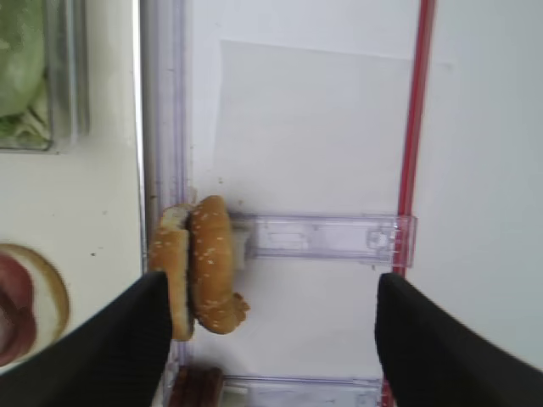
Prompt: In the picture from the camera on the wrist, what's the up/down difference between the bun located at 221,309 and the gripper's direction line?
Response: down by 76 mm

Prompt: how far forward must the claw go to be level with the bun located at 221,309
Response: 97 mm

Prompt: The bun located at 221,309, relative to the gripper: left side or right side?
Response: left

